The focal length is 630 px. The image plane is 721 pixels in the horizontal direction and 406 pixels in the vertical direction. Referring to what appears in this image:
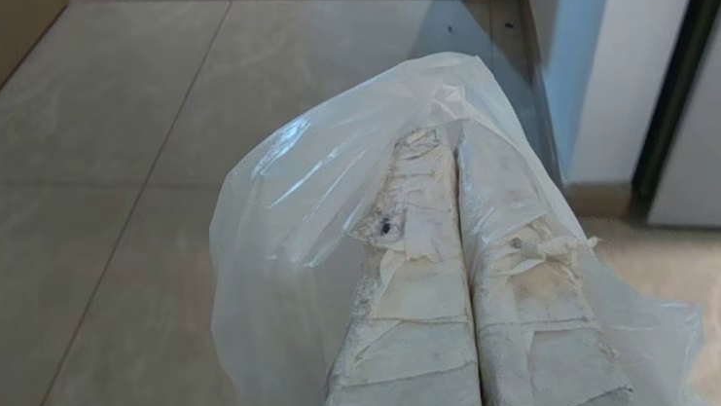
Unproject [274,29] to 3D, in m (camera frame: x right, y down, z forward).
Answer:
(-0.194, -0.393, 1.431)

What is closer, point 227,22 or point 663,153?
point 663,153

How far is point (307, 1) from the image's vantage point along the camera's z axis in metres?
1.501

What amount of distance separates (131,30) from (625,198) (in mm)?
1145

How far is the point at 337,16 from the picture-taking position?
1451 millimetres

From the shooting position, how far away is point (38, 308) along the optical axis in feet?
3.177

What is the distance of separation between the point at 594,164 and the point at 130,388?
0.727 m

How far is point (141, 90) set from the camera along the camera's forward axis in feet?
4.307

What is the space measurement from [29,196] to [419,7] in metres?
0.901

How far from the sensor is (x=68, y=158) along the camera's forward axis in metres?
1.189

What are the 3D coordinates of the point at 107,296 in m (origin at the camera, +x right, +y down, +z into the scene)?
(-0.379, 0.140, 0.971)

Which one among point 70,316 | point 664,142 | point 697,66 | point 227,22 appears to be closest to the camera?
point 697,66

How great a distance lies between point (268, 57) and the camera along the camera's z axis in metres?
1.355

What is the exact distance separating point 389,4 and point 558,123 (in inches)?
24.86

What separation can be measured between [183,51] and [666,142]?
102.2 centimetres

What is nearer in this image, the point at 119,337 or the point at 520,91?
the point at 119,337

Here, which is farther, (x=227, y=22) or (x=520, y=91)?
(x=227, y=22)

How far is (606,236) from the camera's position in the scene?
96.7 centimetres

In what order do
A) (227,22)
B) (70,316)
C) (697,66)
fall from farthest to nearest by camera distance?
(227,22) → (70,316) → (697,66)

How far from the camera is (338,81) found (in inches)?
50.65

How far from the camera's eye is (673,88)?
784 millimetres

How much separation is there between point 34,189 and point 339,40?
669 millimetres

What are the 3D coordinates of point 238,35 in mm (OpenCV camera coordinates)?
(-273, -377, 1423)
